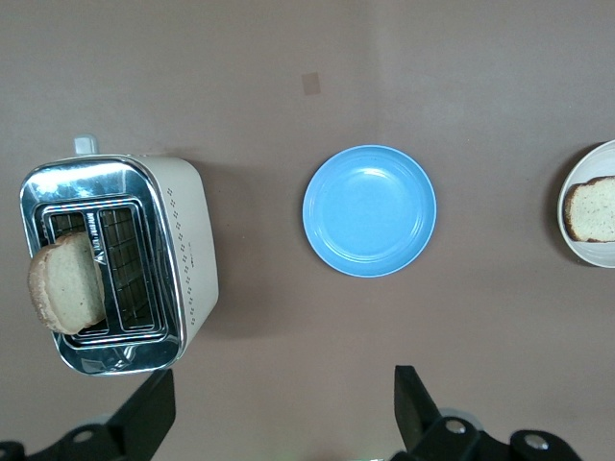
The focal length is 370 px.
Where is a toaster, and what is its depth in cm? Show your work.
Location: (139, 206)
Endpoints: (104, 155), (143, 371)
Apparent span = √((143 − 104)² + (371 − 155)²) = 219 px
True span ≈ 24.3 cm
Distance from the camera = focal length × true span / apparent span = 370 × 24.3 / 219 = 41.1 cm
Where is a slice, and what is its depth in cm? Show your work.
Location: (64, 280)
Endpoints: (52, 244), (80, 328)
Apparent span = √((80 − 52)² + (328 − 244)²) = 89 px
True span ≈ 9.4 cm
Distance from the camera = focal length × true span / apparent span = 370 × 9.4 / 89 = 39.1 cm
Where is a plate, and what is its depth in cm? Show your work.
Location: (370, 197)
Endpoints: (303, 211), (435, 211)
Apparent span = 435 − 303 = 132 px
True span ≈ 19.9 cm
Distance from the camera = focal length × true span / apparent span = 370 × 19.9 / 132 = 55.8 cm
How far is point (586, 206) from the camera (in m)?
0.561
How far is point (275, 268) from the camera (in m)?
0.591
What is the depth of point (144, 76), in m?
0.534
